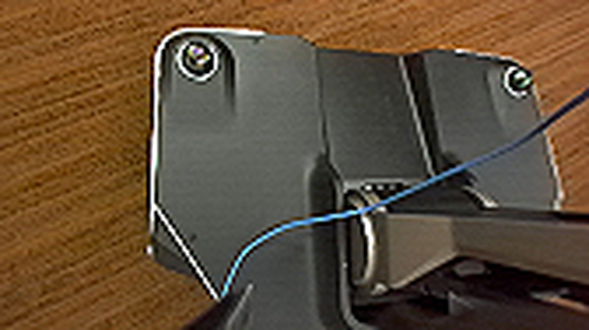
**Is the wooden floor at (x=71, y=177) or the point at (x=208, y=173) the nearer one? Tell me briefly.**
Looks like the point at (x=208, y=173).

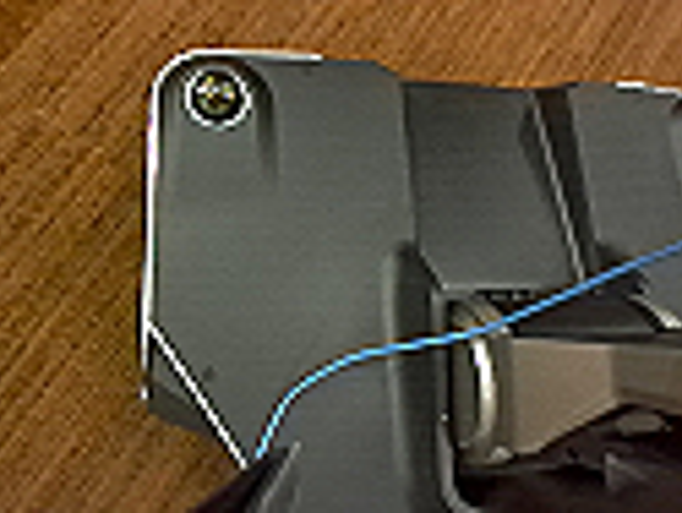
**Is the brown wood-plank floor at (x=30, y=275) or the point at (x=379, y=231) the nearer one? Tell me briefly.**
Looks like the point at (x=379, y=231).

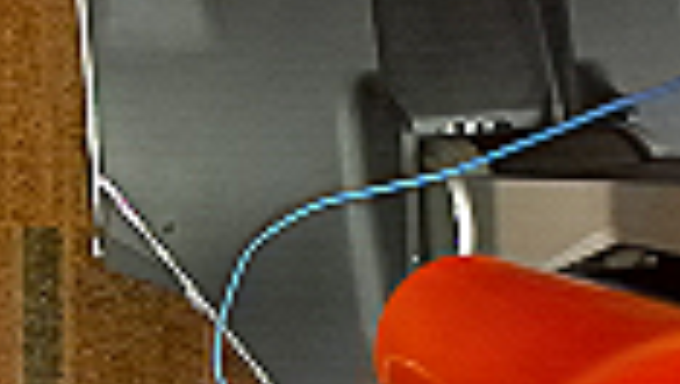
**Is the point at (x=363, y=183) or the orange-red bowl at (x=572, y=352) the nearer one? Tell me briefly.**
Looks like the orange-red bowl at (x=572, y=352).

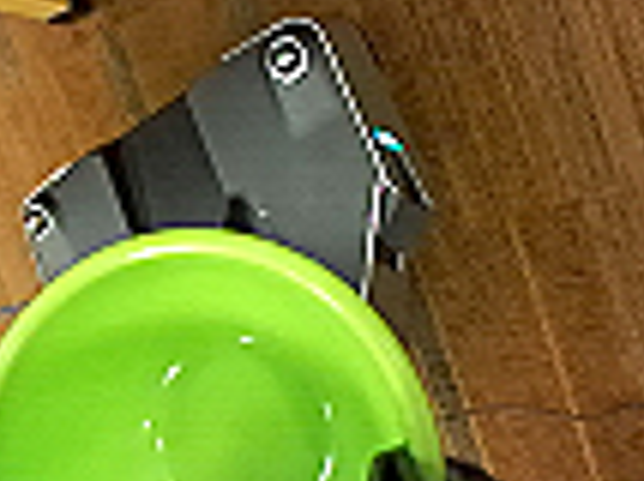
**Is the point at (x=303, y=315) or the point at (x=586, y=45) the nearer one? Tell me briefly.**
Looks like the point at (x=303, y=315).

